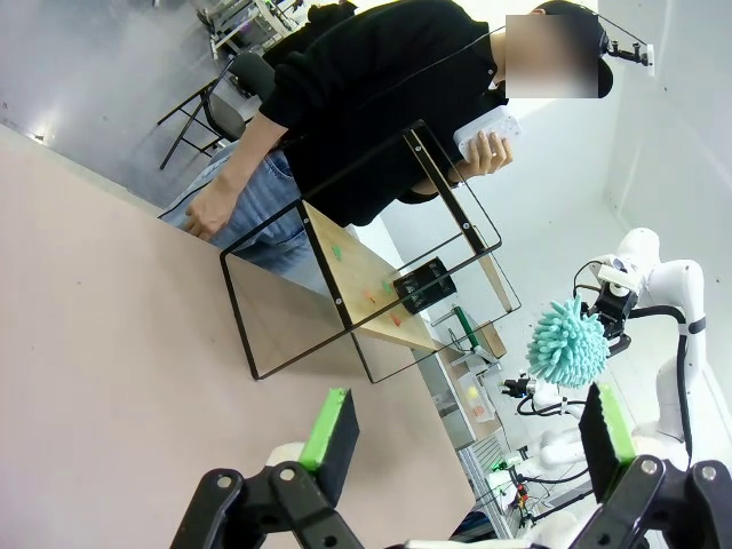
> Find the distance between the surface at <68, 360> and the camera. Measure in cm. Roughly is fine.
around 33cm
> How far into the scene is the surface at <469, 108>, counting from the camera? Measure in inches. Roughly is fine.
around 29in
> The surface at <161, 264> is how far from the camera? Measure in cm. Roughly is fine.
around 60cm
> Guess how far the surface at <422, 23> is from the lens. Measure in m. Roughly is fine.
around 0.66m
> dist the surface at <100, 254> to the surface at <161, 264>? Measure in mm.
around 140mm
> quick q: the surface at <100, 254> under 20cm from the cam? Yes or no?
no
